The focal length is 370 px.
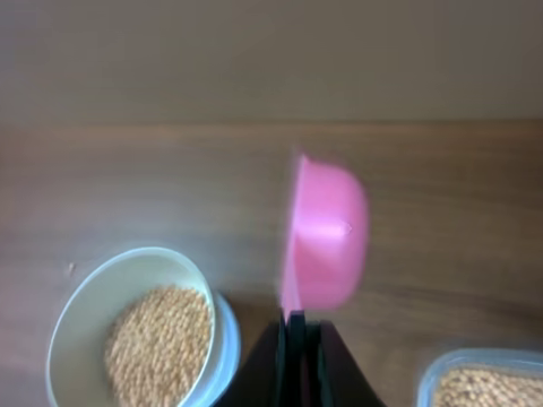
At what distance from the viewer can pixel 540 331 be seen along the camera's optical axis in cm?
32.9

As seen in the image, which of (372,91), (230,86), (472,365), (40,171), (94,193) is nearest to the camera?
(472,365)

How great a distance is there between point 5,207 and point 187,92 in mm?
364

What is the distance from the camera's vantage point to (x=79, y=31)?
471 mm

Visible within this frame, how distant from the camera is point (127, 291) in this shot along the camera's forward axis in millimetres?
413

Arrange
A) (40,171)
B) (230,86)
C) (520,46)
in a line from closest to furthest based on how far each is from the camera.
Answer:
(520,46) < (230,86) < (40,171)

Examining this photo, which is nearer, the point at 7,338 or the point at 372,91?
the point at 372,91

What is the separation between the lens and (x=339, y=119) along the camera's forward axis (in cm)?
51.0

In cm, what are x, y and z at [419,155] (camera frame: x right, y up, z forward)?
(18.7, 6.1, 45.0)

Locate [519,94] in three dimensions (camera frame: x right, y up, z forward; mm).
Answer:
(289, 127, 402)

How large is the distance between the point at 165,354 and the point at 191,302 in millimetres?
56

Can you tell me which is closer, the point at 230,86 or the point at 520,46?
the point at 520,46

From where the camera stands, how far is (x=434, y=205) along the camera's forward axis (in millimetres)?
416

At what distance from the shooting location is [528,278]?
352 mm

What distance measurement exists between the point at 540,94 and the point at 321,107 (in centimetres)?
26.1

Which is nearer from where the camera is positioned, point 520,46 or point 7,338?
point 520,46

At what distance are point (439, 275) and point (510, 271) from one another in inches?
2.79

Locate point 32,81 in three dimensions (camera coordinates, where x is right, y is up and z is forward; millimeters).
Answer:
(-364, 186, 587)

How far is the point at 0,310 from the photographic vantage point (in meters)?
0.531

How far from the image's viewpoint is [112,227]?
1.770ft

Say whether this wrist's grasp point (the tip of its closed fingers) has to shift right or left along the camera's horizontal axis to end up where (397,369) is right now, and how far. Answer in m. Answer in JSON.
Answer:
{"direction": "right", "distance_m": 0.118}

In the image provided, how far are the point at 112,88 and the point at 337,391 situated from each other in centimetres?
59.3

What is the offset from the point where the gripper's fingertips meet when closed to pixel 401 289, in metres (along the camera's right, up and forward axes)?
(0.133, -0.059, 0.291)

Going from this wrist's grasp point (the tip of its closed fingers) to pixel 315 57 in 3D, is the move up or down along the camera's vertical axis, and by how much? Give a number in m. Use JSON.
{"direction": "up", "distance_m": 0.206}

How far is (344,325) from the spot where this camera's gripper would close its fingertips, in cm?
31.5

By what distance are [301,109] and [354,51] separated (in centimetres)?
12.3

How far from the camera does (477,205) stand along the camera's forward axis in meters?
0.401
